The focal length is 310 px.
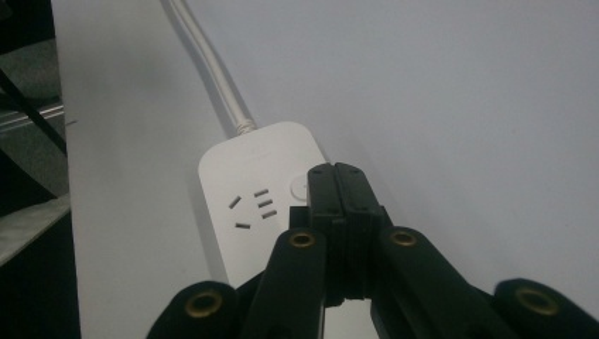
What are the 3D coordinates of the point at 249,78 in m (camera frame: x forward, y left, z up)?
(0.243, 0.039, 0.072)

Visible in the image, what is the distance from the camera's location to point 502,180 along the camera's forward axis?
0.195m

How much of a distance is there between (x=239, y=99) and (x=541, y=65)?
238 millimetres

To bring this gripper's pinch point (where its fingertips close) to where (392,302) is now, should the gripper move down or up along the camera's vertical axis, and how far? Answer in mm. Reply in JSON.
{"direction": "down", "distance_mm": 20}

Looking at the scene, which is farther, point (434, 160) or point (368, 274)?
point (434, 160)

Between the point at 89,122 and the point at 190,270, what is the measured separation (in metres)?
0.143

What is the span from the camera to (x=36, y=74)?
4.060ft

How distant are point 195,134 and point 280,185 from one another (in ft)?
0.300

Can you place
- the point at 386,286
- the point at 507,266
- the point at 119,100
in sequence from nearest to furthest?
the point at 386,286 < the point at 507,266 < the point at 119,100

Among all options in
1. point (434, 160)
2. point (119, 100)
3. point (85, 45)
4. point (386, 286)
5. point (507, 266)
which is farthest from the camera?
point (85, 45)

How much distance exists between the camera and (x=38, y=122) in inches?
14.34

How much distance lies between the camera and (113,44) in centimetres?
26.7

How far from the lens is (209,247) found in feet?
0.593

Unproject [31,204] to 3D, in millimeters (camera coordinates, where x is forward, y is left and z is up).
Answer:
(349, 306, -40)

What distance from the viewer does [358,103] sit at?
0.228 metres

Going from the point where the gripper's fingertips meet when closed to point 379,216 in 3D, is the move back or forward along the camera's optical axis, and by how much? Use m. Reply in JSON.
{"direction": "back", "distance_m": 0.042}

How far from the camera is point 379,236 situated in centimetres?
6.8

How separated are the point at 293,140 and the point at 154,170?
0.330 ft

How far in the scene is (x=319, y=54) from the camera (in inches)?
9.99

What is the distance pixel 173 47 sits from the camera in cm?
26.3

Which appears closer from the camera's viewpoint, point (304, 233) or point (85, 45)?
point (304, 233)

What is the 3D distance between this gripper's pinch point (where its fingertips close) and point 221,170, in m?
0.077

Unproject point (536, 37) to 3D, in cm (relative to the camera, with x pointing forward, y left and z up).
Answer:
(25.4, -19.8, 11.0)

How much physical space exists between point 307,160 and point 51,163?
1227mm

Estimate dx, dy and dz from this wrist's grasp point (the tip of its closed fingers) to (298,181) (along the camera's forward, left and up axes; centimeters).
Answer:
(5.1, 0.9, 0.0)

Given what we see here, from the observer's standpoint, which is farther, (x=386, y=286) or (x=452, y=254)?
(x=452, y=254)

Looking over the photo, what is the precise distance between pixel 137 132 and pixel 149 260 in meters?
0.096
